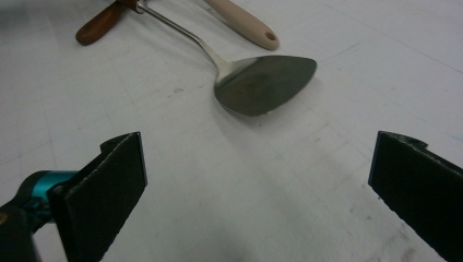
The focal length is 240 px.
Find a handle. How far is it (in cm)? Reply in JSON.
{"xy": [102, 23], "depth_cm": 27.5}
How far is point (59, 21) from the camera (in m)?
0.315
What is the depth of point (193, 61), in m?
0.240
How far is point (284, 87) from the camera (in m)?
0.182
